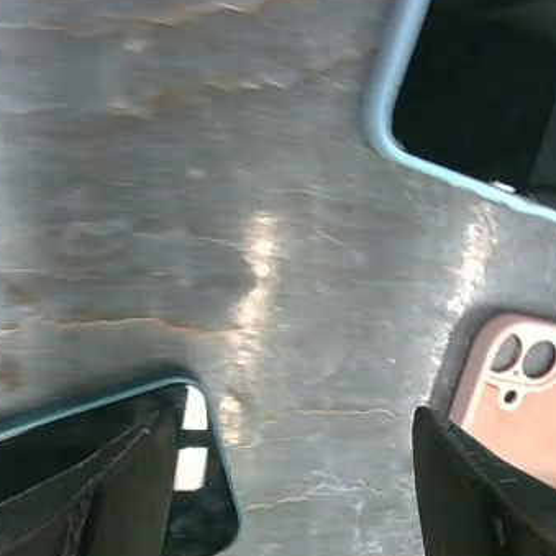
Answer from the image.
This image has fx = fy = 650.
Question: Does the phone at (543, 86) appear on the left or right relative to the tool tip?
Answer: Right.

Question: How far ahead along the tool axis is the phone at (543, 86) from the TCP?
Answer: 0.112m.

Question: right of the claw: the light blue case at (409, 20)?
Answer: Yes.

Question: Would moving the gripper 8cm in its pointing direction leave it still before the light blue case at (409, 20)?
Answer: Yes.

